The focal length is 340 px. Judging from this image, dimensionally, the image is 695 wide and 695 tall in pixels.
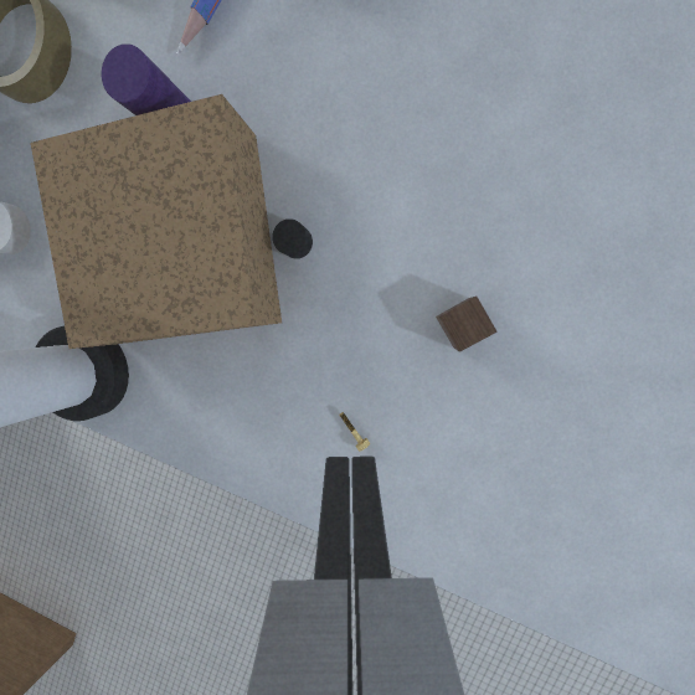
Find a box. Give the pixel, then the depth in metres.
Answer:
(158, 226), 0.249 metres

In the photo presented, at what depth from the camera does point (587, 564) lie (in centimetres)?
28.0

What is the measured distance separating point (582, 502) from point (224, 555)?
105.9 cm

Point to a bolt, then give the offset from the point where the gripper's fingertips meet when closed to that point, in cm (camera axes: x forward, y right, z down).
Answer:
(354, 432), offset (13.6, 0.4, 1.4)

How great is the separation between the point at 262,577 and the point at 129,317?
1033 mm

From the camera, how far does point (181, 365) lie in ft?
1.051

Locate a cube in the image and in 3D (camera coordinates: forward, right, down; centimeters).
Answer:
[466,324], at (24.8, 8.6, -1.7)

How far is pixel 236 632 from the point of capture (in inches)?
41.18

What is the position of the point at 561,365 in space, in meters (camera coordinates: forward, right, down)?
(0.269, 0.167, 0.014)

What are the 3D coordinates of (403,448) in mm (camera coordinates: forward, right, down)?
(295, 48, 87)

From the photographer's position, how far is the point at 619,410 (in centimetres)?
26.5

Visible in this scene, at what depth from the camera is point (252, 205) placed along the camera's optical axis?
0.867ft

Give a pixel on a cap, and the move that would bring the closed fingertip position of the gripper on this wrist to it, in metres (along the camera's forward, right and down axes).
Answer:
[292,238], offset (0.116, -0.045, -0.143)

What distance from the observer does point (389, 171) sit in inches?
10.83

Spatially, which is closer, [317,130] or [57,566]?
[317,130]

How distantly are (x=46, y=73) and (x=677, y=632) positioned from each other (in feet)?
2.300

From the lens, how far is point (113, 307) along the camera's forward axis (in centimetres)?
26.2

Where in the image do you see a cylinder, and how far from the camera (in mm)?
(138, 81), 240 mm

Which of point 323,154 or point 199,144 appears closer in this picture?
point 199,144

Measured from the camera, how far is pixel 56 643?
1097mm

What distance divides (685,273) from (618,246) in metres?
0.050

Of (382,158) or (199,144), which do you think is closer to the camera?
(199,144)
